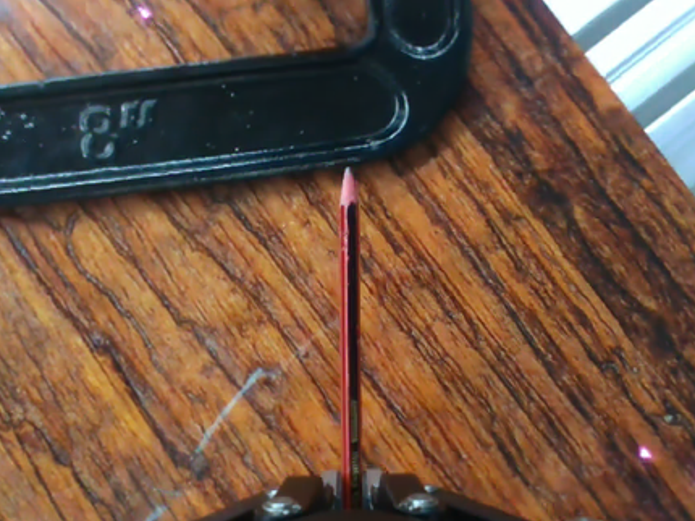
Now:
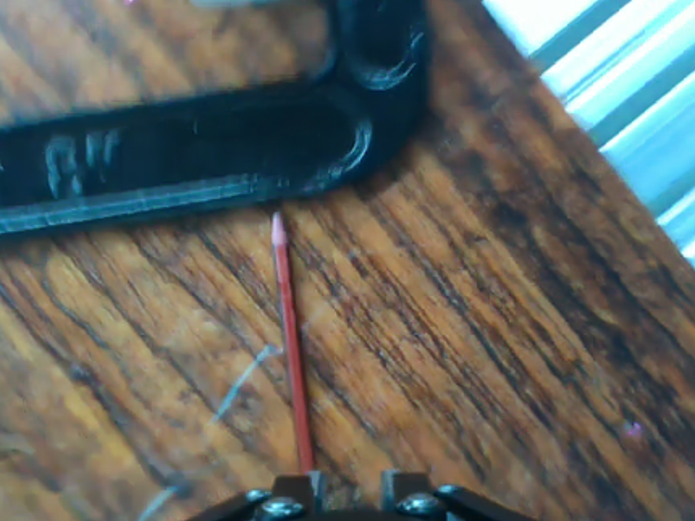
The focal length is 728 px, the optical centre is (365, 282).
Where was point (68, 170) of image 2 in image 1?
[101, 131]
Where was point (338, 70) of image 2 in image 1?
[379, 41]
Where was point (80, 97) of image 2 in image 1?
[115, 62]
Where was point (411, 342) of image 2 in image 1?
[444, 322]
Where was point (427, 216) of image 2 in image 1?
[465, 192]
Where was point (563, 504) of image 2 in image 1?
[598, 498]
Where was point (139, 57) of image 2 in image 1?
[178, 26]
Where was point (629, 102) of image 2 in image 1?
[671, 86]
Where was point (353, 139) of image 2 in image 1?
[392, 112]
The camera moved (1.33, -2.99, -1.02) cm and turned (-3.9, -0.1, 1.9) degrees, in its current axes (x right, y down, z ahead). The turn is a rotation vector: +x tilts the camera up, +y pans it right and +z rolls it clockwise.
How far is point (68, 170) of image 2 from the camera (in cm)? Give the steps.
Match in image 1: (101, 131)
Lens distortion: small
With the camera's turn undone = (101, 131) rotated by (3.9, 0.1, -1.9) degrees = (92, 88)
Parallax in y = 88 − 170 = -82 px
Pixels from centre = 88 − 282 = -194 px
Depth = (focal length × move down − pixels from centre × move ahead) ÷ parallax = (728 × (-2.99) − (-194) × (-1.02)) ÷ (-82) = (-2176.72 − 197.88) ÷ (-82) = -2374.6 ÷ (-82) = 29.0 cm
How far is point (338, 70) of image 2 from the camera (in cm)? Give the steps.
Match in image 1: (379, 41)
Lens distortion: small
With the camera's turn undone = (379, 41) rotated by (3.9, 0.1, -1.9) degrees = (372, -16)
Parallax in y = -16 − 70 = -86 px
Pixels from centre = -16 − 282 = -298 px
Depth = (focal length × move down − pixels from centre × move ahead) ÷ parallax = (728 × (-2.99) − (-298) × (-1.02)) ÷ (-86) = (-2176.72 − 303.96) ÷ (-86) = -2480.68 ÷ (-86) = 28.8 cm
